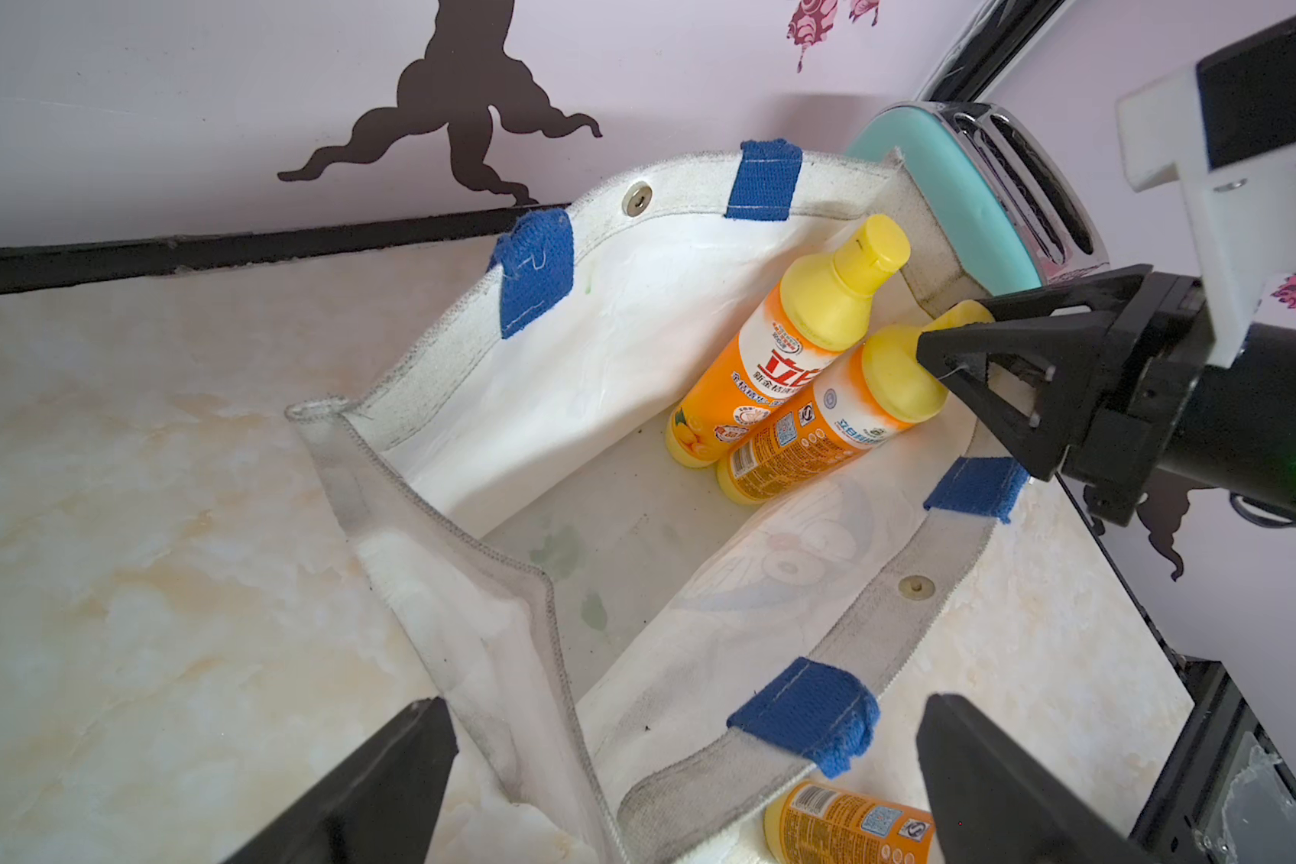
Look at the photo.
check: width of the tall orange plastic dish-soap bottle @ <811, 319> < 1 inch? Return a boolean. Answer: false
